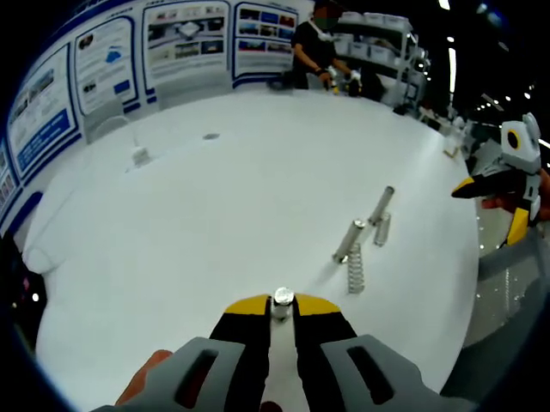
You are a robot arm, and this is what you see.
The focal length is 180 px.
(1) For this image, determine the depth of the spot at pixel [336, 187].
Solution: About 0.269 m.
(2) What's the straight distance from the spot at pixel [322, 100] over to the pin at [282, 298]?
Solution: About 0.966 m, straight-line.
(3) depth check: the spot at pixel [370, 239] vs the pin at [282, 298], which is farther
Solution: The spot at pixel [370, 239].
(4) Estimate depth: the spot at pixel [322, 100].
Solution: I'd say 0.807 m.
